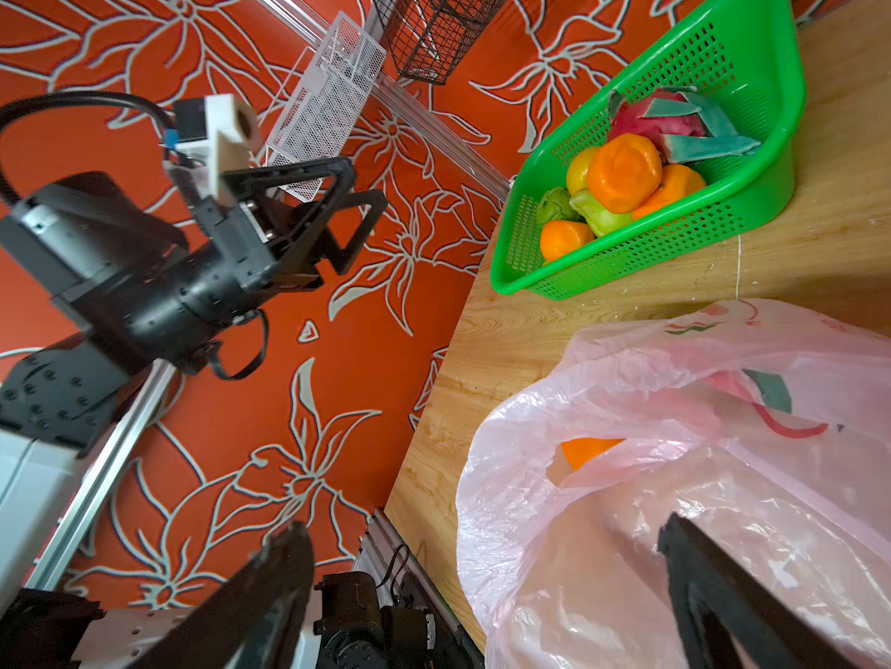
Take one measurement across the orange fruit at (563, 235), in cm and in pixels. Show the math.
Real size: about 6.6 cm
Endpoints: (540, 247), (586, 224)
Apparent size = sqrt((586 - 540)^2 + (247 - 224)^2) = 51 px
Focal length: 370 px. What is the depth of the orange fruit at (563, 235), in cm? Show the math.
Depth = focal length * real size / apparent size = 370 * 6.6 / 51 = 47.9 cm
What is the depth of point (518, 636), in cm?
24.9
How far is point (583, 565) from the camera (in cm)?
31.2
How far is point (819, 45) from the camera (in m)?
0.386
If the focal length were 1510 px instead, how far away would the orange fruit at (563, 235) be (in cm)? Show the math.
Depth = focal length * real size / apparent size = 1510 * 6.6 / 51 = 195.4 cm
